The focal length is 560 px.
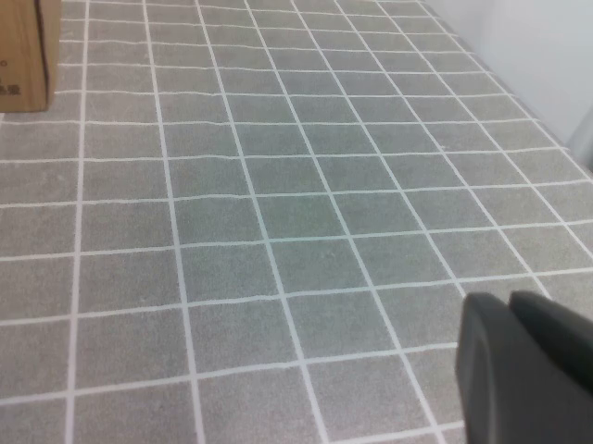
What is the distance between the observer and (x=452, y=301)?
0.324 m

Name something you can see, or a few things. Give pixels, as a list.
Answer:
- white wall (537,46)

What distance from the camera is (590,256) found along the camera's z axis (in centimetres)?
36.5
